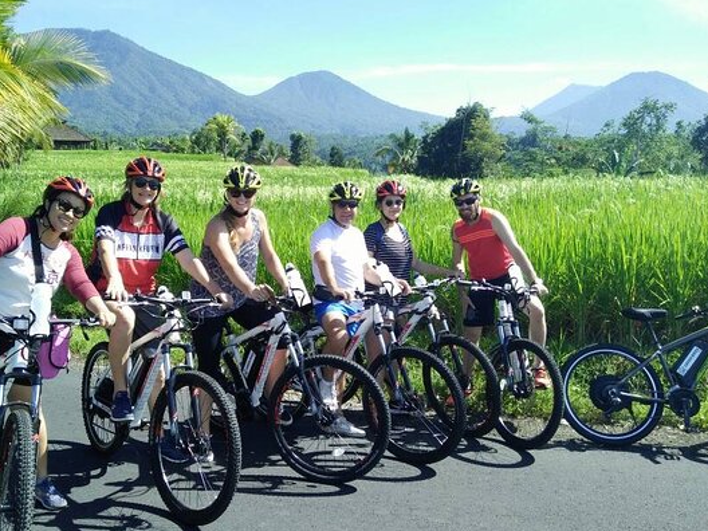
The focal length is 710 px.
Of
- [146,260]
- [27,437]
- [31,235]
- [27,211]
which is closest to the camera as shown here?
[27,437]

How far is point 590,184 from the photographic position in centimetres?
1579

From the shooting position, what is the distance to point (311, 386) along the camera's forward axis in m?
4.64

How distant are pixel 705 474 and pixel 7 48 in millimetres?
15530

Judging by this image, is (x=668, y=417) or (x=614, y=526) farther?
(x=668, y=417)

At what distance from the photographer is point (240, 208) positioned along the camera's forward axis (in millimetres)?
4946

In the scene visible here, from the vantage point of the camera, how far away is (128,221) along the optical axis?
467cm

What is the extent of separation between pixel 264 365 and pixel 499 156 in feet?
194

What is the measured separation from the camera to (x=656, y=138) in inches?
2972

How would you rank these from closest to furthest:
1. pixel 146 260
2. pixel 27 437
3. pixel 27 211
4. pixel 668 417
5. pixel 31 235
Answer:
pixel 27 437 < pixel 31 235 < pixel 146 260 < pixel 668 417 < pixel 27 211

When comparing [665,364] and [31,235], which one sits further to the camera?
[665,364]

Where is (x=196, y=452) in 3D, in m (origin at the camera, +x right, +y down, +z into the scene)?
(-0.91, 1.08, 4.10)

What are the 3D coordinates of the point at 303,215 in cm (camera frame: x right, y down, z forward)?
(-83, -82, 1166)

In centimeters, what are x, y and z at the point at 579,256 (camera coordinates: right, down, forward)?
(233, -9, 751)

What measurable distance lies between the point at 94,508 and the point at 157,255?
5.37 feet

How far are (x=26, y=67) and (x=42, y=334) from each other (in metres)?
13.7

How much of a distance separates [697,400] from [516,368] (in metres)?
1.28

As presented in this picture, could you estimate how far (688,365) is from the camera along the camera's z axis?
17.3 feet

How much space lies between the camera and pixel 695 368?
207 inches

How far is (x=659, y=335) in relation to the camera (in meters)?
7.34

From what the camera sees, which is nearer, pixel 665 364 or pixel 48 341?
pixel 48 341

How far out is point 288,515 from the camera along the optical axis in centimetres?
406

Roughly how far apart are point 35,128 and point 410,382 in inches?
492
